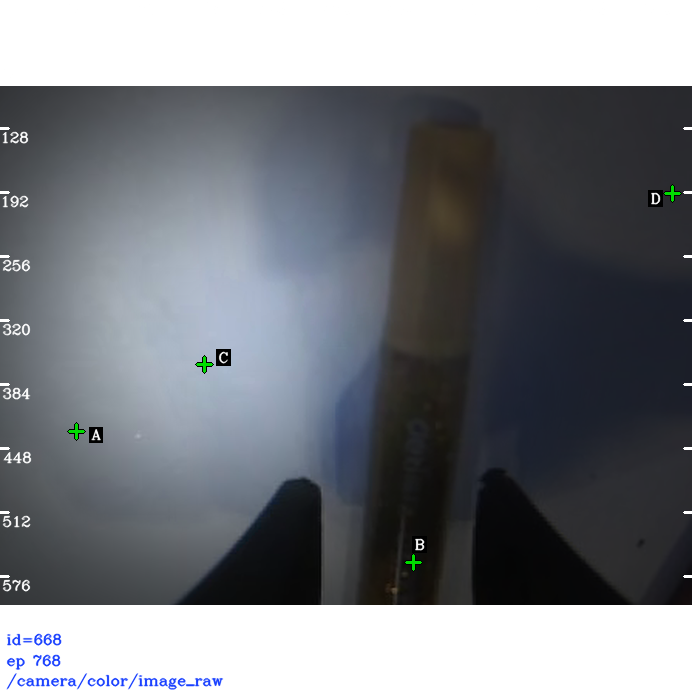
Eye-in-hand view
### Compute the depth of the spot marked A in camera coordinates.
Approx. 13.1 cm

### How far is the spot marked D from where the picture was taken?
Approx. 11.0 cm

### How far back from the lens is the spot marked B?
Approx. 12.5 cm

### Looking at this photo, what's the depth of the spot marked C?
Approx. 12.5 cm

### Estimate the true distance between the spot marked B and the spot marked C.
Approx. 4.7 cm

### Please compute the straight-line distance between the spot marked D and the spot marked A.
Approx. 10.2 cm

